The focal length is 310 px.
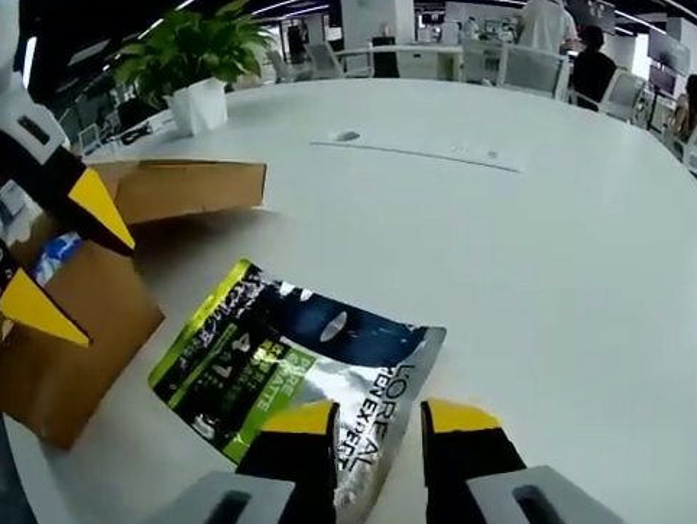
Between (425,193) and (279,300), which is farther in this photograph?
(425,193)

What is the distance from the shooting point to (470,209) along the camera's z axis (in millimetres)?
263

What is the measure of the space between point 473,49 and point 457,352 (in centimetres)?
277.3

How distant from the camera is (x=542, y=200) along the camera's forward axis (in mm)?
263

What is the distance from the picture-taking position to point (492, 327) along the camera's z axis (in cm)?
17.0

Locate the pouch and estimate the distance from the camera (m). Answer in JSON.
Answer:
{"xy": [294, 358], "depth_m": 0.170}

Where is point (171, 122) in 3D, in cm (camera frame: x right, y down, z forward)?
(-69.3, -53.2, 94.0)

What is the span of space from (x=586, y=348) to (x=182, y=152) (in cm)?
71.3

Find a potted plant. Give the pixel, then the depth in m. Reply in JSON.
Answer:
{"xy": [197, 49], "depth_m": 0.499}

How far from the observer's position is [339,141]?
0.43 m

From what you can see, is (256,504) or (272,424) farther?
(272,424)

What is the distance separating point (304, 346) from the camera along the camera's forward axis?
0.575 ft

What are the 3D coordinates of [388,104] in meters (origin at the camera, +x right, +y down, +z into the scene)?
(0.077, -0.330, 0.575)

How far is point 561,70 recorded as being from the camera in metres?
1.25

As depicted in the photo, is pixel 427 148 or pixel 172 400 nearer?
pixel 172 400

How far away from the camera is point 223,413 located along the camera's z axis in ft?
0.48

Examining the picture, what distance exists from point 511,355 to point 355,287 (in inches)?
4.44

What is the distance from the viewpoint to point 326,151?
40.6 centimetres

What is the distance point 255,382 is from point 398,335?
0.09m

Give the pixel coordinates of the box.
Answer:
(100, 306)
